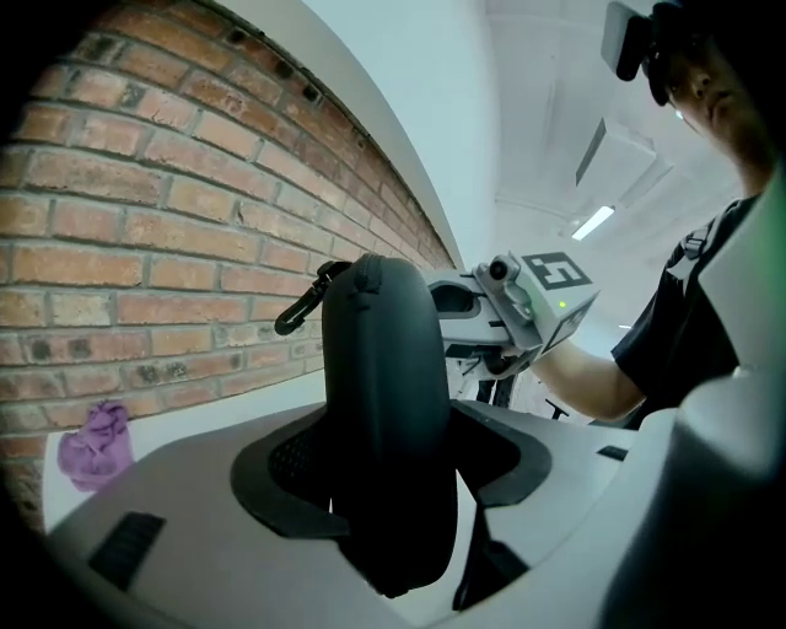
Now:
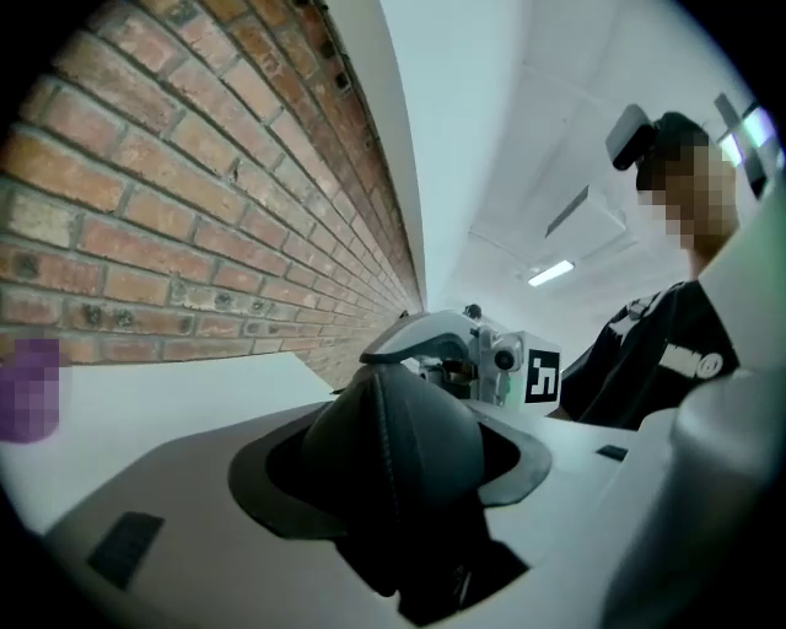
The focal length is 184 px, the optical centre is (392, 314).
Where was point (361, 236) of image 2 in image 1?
[383, 236]
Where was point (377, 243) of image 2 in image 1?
[402, 238]
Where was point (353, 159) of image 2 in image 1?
[350, 163]
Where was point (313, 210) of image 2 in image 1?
[327, 226]
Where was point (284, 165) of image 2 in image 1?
[284, 192]
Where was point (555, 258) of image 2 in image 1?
[593, 206]
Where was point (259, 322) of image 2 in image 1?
[305, 343]
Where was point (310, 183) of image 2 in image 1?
[315, 201]
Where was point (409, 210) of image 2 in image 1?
[424, 196]
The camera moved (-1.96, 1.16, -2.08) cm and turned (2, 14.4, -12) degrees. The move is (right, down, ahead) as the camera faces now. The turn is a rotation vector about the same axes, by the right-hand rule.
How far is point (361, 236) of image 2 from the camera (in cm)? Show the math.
In image 1: (383, 236)
Lens distortion: small
Corrected for the turn = (383, 236) rotated by (-2, -14.4, 12) degrees = (352, 236)
Shift in x = 352 - 361 = -9 px, too small to triangulate
Depth by eye ≈ 64.7 cm
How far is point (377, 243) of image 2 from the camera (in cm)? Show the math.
In image 1: (402, 238)
Lens distortion: small
Corrected for the turn = (402, 238) rotated by (-2, -14.4, 12) degrees = (371, 244)
Shift in x = 371 - 377 = -6 px, too small to triangulate
Depth by eye ≈ 78.2 cm
